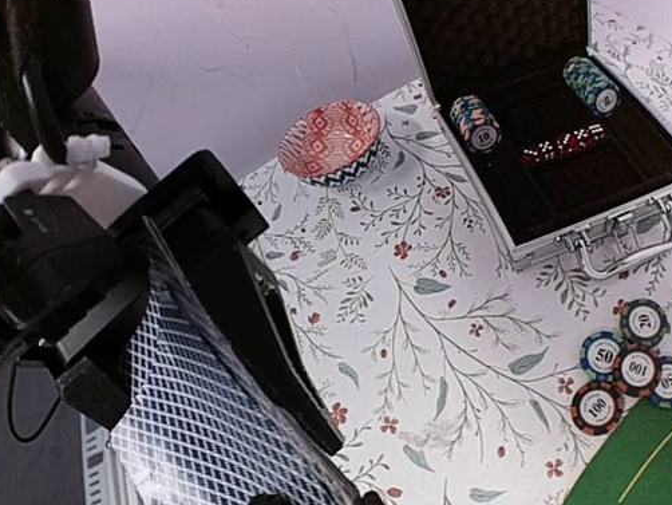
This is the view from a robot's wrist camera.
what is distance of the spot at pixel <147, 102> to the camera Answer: 0.538 m.
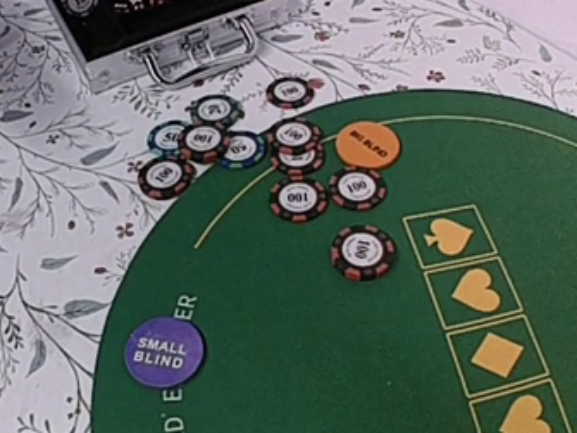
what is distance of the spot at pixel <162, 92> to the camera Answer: 0.496 m.
